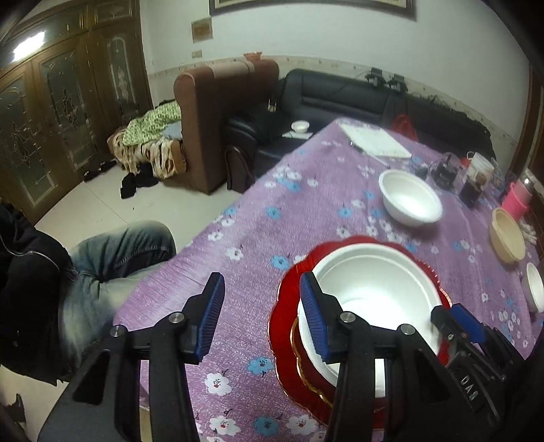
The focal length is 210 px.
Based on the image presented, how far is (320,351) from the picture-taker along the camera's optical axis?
0.227 ft

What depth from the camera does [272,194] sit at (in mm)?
336

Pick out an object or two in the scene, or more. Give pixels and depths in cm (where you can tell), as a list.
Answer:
- beige strainer bowl (508, 234)
- purple flowered cloth (272, 217): 30.1 cm
- white foam bowl (374, 285): 20.4 cm
- red plate (289, 340): 14.8 cm

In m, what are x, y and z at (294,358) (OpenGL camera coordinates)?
(0.026, -0.104, -0.135)

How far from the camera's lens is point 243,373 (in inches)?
6.23

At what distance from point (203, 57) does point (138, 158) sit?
53.54 inches

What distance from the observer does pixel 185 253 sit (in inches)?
10.14

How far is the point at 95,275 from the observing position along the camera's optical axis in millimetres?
394

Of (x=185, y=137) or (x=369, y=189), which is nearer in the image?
(x=369, y=189)

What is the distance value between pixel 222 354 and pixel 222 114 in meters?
1.364

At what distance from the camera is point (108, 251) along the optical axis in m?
0.459

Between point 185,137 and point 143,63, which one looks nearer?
point 185,137

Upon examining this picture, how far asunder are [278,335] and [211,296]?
8.9 cm

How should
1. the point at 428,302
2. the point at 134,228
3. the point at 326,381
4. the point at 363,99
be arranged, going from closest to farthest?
1. the point at 326,381
2. the point at 428,302
3. the point at 134,228
4. the point at 363,99

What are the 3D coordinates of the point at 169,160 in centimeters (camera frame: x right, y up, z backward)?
(-69.2, 46.9, -143.3)

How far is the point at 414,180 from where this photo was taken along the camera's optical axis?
31.8 cm

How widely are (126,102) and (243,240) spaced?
10.433 feet

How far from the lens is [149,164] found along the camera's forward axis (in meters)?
1.665
